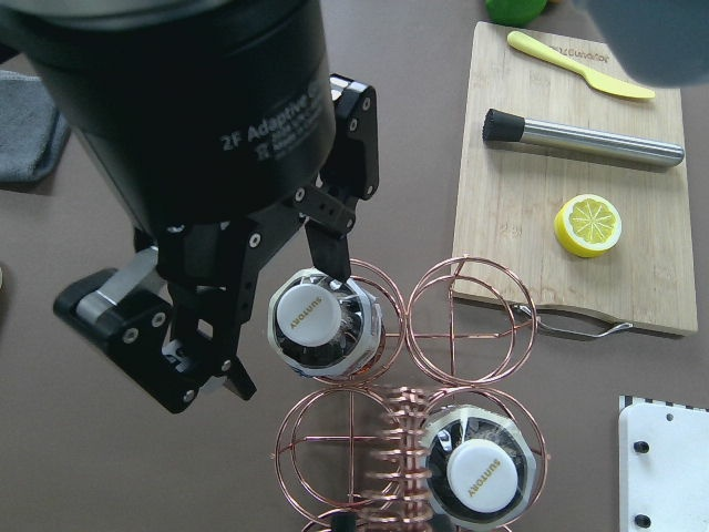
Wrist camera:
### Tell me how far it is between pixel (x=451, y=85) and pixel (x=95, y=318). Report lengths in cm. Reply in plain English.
The Euclidean distance from pixel (x=451, y=85) to pixel (x=95, y=318) measures 49.5 centimetres.

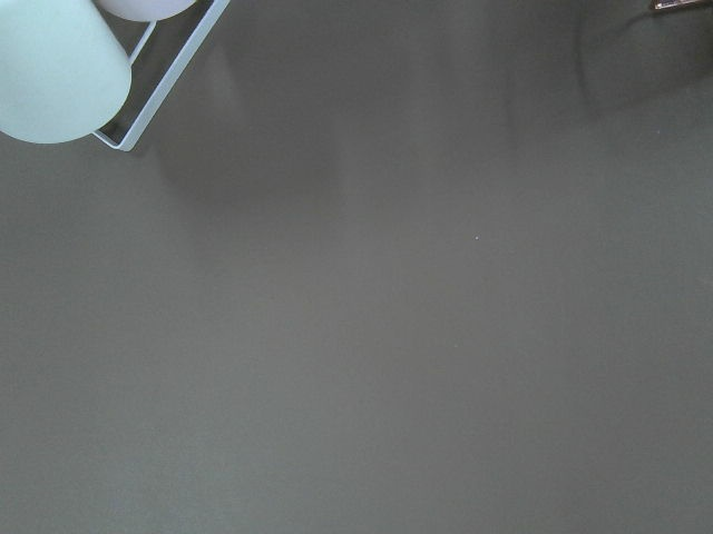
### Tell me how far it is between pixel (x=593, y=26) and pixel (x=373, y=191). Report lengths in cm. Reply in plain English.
The Euclidean distance from pixel (x=593, y=26) to pixel (x=373, y=191) measures 17.8 centimetres.

